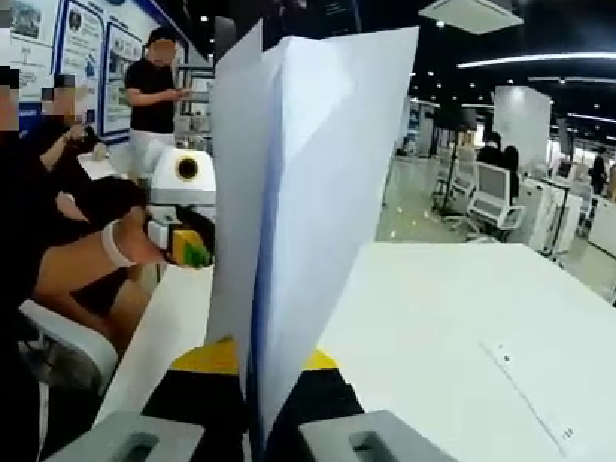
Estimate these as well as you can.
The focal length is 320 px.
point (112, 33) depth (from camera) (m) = 2.00
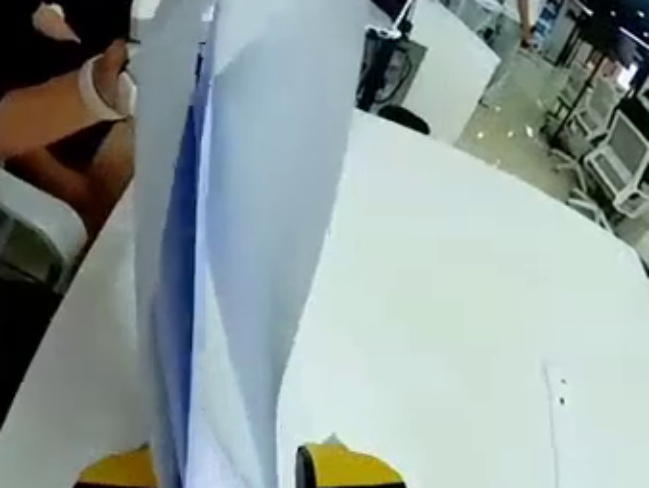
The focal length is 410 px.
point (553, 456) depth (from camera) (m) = 0.36
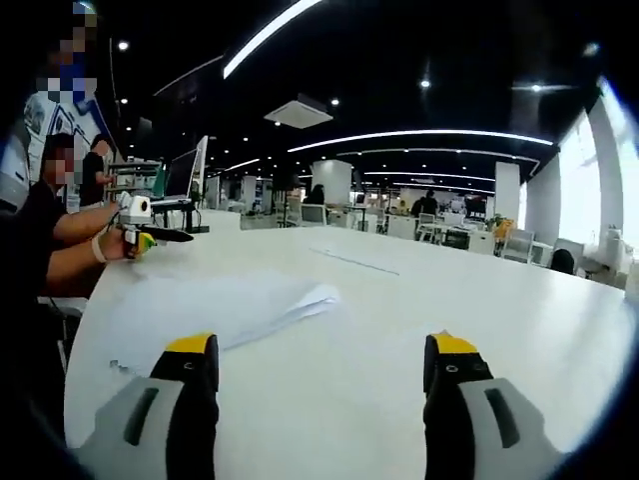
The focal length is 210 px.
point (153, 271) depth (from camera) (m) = 0.20
